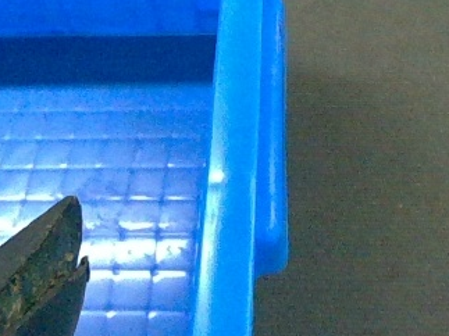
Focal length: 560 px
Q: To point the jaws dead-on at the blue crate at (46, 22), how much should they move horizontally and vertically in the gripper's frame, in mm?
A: To center the blue crate at (46, 22) on the tool axis, the gripper moves 168 millimetres to the left and 89 millimetres down.
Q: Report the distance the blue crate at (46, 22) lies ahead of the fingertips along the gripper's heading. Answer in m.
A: In the pointing direction, the distance still to close between the jaws and the blue crate at (46, 22) is 0.287 metres.
